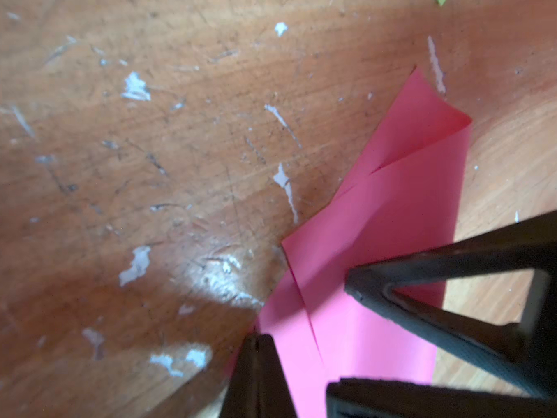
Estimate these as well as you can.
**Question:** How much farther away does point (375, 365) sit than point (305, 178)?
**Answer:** about 1.5 inches

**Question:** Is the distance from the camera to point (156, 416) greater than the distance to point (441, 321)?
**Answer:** no

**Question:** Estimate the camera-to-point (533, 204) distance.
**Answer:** about 8.9 inches

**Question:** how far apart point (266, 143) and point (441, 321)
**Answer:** about 4.0 inches

